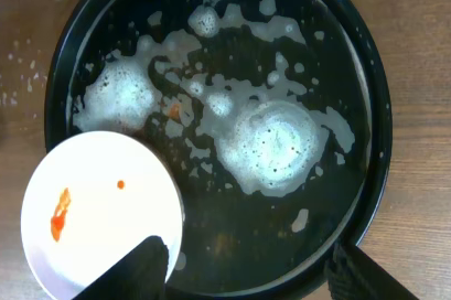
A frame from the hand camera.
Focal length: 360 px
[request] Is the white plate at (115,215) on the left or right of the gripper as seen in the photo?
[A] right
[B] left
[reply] B
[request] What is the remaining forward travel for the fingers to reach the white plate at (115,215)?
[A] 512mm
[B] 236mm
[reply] B
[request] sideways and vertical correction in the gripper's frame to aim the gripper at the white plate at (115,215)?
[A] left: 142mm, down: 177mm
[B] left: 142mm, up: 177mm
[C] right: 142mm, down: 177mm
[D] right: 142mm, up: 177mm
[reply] A
